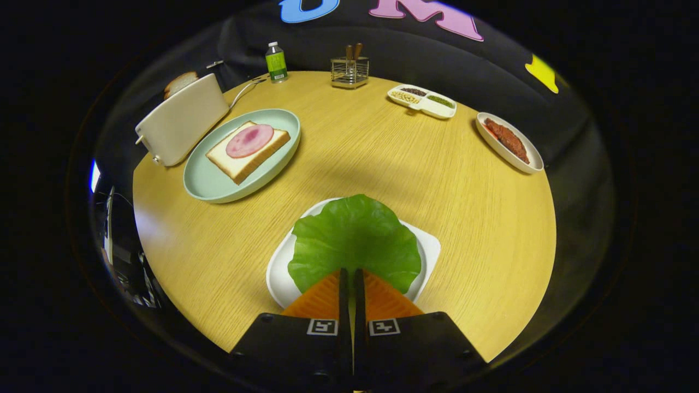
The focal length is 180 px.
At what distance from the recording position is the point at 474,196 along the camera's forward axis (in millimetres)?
207

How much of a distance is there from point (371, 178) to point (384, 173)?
0.066 feet

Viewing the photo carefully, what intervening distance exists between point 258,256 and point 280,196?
85 millimetres

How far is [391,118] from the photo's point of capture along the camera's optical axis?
292 mm

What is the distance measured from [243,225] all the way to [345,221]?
127mm

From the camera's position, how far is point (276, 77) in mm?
405

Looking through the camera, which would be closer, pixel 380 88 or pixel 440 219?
pixel 440 219

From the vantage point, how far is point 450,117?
11.20 inches

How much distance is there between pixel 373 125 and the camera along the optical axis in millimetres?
277

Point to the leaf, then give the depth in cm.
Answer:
(354, 240), 15.1 cm

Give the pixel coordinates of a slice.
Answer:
(181, 82)

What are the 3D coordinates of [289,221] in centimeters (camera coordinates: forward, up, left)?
(18.7, -2.2, 7.1)

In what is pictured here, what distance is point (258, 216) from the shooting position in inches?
7.40

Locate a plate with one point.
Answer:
[210, 183]

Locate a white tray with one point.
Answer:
(430, 245)

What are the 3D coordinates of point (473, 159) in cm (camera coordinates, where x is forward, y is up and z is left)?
(24.4, 8.6, -20.0)

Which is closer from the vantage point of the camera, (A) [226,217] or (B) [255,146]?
(A) [226,217]

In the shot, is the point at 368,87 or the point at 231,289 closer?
the point at 231,289

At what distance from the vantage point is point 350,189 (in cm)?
20.9

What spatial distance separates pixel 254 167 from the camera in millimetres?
206

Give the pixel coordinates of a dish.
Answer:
[509,143]

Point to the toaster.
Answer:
(181, 119)

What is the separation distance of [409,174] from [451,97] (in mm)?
448
